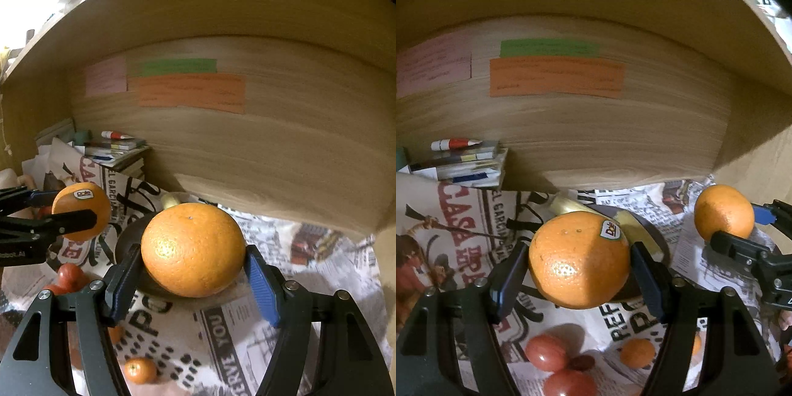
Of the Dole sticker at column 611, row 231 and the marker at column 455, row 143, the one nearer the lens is the Dole sticker.
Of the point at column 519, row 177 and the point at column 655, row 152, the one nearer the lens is the point at column 519, row 177.
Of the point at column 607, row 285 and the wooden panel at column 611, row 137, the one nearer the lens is the point at column 607, row 285.
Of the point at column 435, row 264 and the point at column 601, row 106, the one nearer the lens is the point at column 435, row 264.
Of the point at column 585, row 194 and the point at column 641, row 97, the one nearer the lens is the point at column 641, row 97.
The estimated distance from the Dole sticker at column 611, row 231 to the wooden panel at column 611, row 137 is 0.24 m.
